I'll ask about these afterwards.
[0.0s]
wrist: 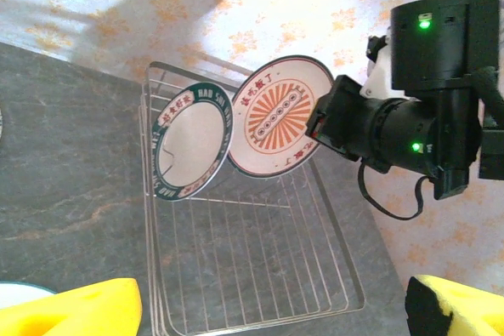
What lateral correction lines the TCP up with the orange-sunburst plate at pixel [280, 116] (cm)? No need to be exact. Right: 1 cm.
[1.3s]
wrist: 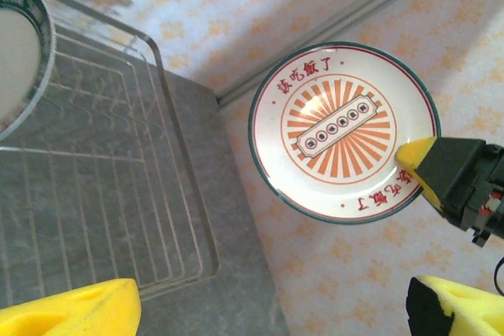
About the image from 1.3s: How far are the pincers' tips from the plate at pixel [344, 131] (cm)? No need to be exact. 25 cm.
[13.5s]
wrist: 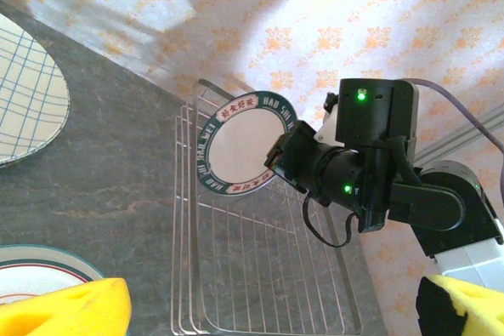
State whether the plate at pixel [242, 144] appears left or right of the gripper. Left.
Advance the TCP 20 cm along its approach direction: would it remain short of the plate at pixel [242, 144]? Yes.
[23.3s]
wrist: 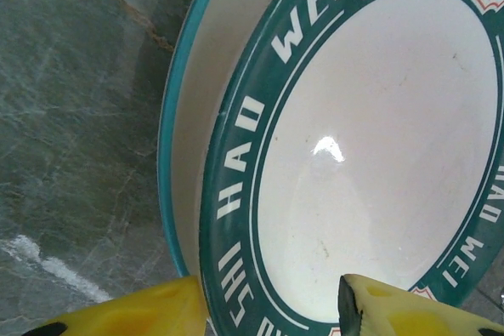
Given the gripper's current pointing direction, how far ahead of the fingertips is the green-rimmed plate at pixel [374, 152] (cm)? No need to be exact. 5 cm.
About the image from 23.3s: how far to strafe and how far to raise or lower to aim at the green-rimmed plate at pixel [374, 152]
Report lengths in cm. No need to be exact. Right: 4 cm / up: 2 cm.
